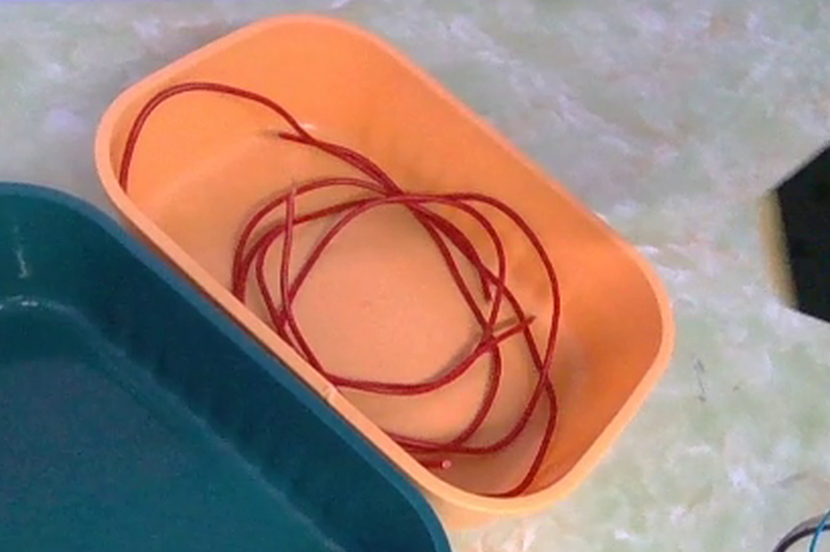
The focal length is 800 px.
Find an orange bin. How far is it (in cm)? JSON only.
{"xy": [380, 309], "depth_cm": 38.9}
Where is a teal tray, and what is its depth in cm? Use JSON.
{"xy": [25, 437], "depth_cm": 31.3}
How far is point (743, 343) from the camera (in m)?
0.455
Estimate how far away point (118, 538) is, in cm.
30.6
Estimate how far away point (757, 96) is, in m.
0.570
